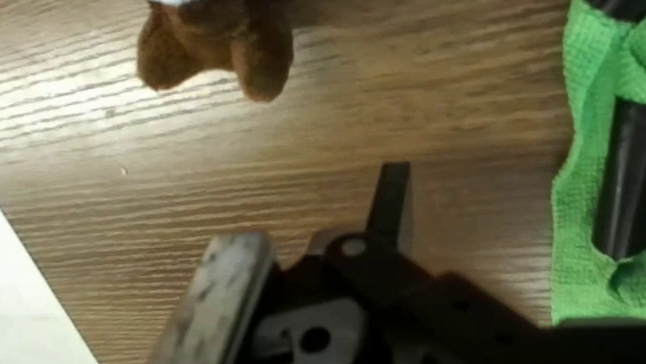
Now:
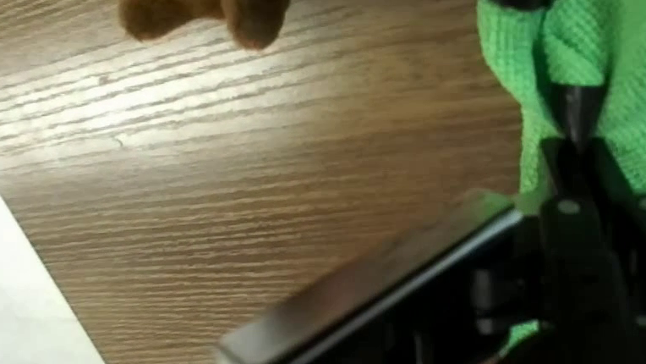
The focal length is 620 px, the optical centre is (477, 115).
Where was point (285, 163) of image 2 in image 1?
[282, 191]
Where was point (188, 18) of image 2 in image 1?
[200, 69]
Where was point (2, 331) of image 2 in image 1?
out of view
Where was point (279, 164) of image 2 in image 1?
[277, 192]
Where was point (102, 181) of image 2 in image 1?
[106, 204]
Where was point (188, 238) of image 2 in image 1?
[188, 257]
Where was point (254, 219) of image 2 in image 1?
hidden
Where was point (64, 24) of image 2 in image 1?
[73, 61]
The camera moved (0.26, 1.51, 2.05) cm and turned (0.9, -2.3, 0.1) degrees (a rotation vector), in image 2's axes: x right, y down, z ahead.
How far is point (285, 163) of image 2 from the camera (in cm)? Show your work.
Match in image 1: (282, 191)
Lens distortion: small
Corrected for the turn = (282, 191) rotated by (-0.9, 2.3, -0.1) degrees = (309, 200)
Disparity in y = 200 - 163 = 37 px
Pixels from centre = 200 - 115 = 85 px
Depth = (focal length × move down - pixels from centre × move ahead) / disparity = (620 × 1.51 - 85 × 2.05) / 37 = (936.2 - 174.25) / 37 = 761.95 / 37 = 20.6 cm
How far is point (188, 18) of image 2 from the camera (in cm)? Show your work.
Match in image 1: (200, 69)
Lens distortion: small
Corrected for the turn = (200, 69) rotated by (-0.9, 2.3, -0.1) degrees = (230, 80)
Disparity in y = 80 - 18 = 62 px
Pixels from centre = 80 - 115 = -35 px
Depth = (focal length × move down - pixels from centre × move ahead) / disparity = (620 × 1.51 - (-35) × 2.05) / 62 = (936.2 - (-71.75)) / 62 = 1007.95 / 62 = 16.3 cm
